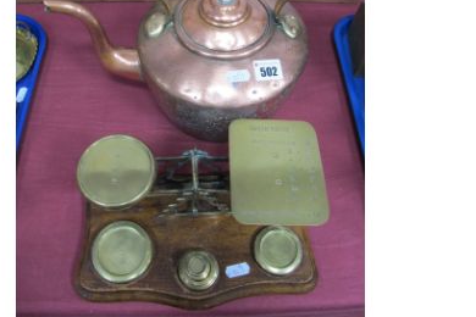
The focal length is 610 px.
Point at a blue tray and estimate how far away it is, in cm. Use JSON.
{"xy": [350, 77], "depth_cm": 84.1}
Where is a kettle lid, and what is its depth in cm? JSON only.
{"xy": [223, 21], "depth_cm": 63.8}
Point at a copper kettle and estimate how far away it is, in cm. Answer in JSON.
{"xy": [212, 37], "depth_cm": 64.1}
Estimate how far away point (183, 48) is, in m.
0.650
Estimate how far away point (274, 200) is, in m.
0.546
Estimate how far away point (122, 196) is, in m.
0.622
